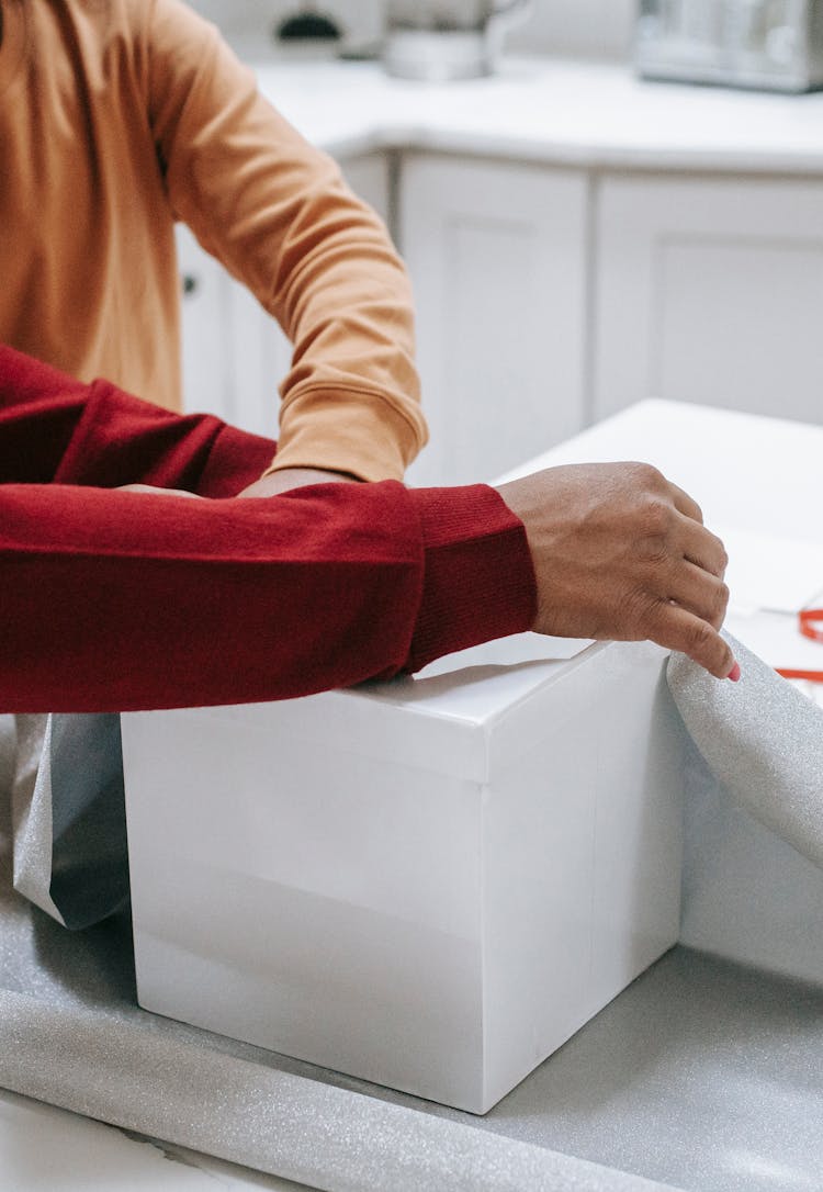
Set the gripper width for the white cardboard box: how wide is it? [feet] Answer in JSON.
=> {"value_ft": 0.8}
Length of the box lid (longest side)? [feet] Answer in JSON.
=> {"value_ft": 0.7}
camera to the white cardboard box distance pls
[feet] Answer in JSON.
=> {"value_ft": 4.0}
